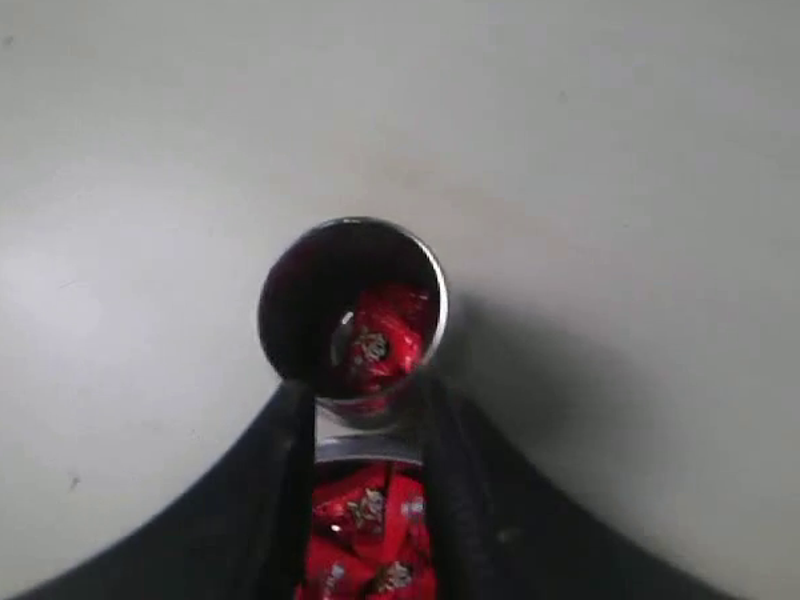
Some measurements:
Where is the small steel cup at (347, 256) left-right relative to the gripper fingers, and how far?
Answer:
8 millimetres to the left
Moving forward 80 millimetres along where it's aimed, does the hand stay short of the small steel cup at (347, 256)?
Answer:
yes
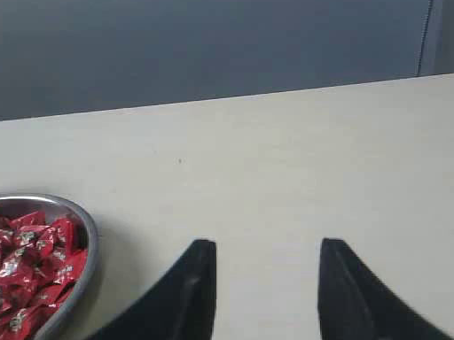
Where is the steel bowl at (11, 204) left-right relative to the gripper fingers, and how far?
Answer:
246 millimetres to the left
Moving forward 610 millimetres along where it's aimed, does the hand stay short of the steel bowl?
Answer:
no
